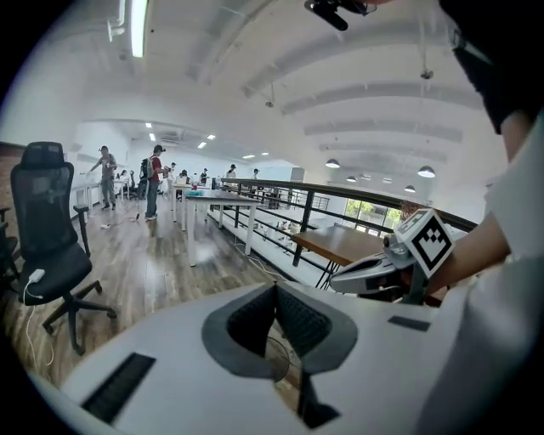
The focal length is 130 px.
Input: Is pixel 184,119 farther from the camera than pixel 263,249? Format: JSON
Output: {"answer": true}
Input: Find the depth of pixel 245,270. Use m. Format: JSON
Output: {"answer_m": 1.36}
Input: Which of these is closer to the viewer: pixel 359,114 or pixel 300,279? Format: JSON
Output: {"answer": "pixel 300,279"}
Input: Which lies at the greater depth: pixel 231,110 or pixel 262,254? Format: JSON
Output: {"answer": "pixel 231,110"}
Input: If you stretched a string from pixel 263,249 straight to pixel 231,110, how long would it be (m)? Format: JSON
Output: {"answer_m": 3.66}
